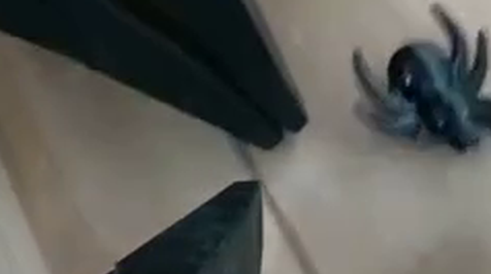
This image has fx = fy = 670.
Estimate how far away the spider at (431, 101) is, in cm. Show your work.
True size ~ 2.4 cm
Edges: (376, 131), (487, 71)
Apparent size = sqrt((487 - 376)**2 + (131 - 71)**2) = 126 px
Depth = focal length * true size / apparent size = 670 * 2.4 / 126 = 12.8 cm
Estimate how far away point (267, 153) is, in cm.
13.0
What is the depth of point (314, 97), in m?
0.131
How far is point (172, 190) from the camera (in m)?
0.131
